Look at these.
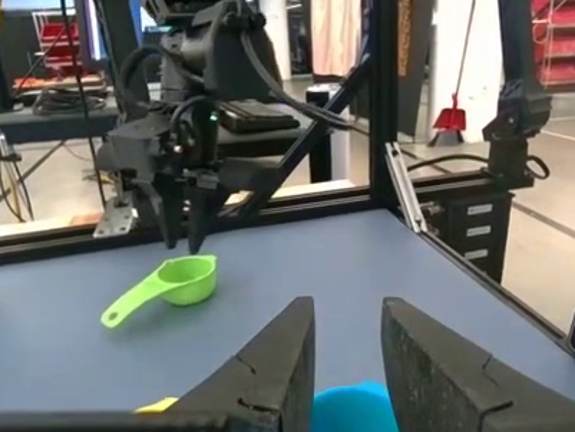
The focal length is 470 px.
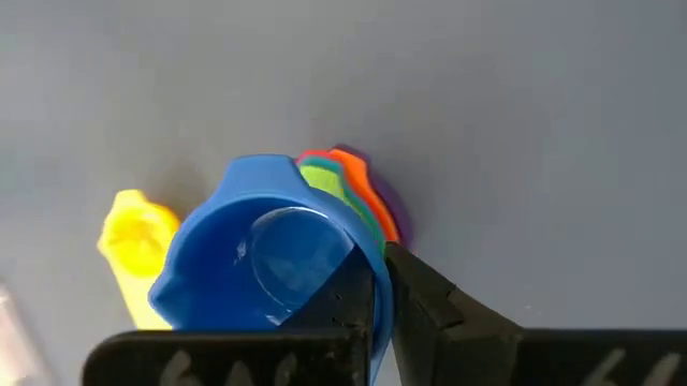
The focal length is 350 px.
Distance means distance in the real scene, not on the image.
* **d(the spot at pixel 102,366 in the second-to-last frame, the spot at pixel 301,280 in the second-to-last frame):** 23.2 centimeters.
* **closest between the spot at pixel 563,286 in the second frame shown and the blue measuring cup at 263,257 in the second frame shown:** The blue measuring cup at 263,257 in the second frame shown.
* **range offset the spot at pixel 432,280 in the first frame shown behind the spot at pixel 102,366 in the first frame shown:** 10.6 centimeters.
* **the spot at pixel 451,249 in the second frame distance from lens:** 19.2 centimeters.
